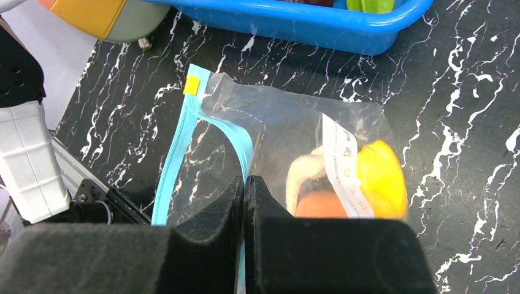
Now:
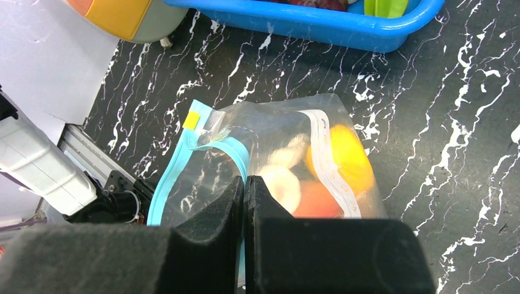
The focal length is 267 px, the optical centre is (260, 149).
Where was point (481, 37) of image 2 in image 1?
[472, 40]
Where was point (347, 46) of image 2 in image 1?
[333, 48]
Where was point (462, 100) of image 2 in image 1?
[453, 106]
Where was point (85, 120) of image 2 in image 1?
[58, 125]
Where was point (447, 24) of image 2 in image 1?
[437, 26]
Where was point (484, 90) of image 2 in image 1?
[476, 95]
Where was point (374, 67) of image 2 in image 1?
[362, 70]
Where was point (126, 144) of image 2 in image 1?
[100, 150]
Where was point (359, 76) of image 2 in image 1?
[346, 80]
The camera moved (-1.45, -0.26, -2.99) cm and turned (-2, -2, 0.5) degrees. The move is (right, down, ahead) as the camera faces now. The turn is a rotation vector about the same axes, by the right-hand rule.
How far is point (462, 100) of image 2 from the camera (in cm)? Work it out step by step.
Match in image 1: (453, 106)
Lens distortion: small
Corrected for the turn = (453, 106) rotated by (2, 2, -0.5) degrees = (468, 93)
Disparity in y = 93 - 100 = -7 px, too small to triangulate
Depth ≈ 33.3 cm
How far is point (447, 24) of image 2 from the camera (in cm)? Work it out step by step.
Match in image 1: (437, 26)
Lens distortion: small
Corrected for the turn = (437, 26) rotated by (2, 2, -0.5) degrees = (453, 10)
Disparity in y = 10 - 24 = -14 px
Pixels from centre = 10 - 149 = -139 px
Depth = (focal length · move down - pixels from centre · move ahead) / disparity = (267 · (-0.26) - (-139) · (-2.99)) / (-14) = (-69.42 - 415.61) / (-14) = -485.03 / (-14) = 34.6 cm
